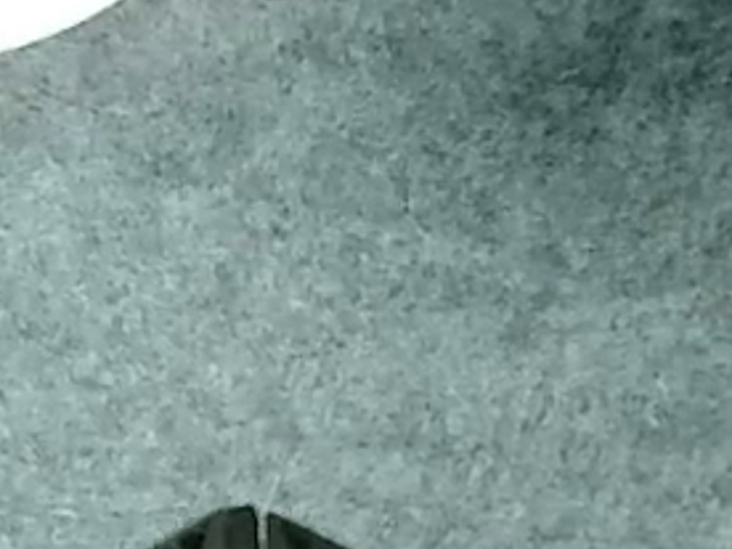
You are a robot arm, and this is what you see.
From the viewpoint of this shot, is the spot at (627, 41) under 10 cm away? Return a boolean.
False
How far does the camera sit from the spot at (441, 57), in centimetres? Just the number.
18.9
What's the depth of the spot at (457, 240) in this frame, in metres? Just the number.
0.196
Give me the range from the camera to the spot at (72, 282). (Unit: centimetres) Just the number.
20.0
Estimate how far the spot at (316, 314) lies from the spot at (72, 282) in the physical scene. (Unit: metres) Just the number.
0.041
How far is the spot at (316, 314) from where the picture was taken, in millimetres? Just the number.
200
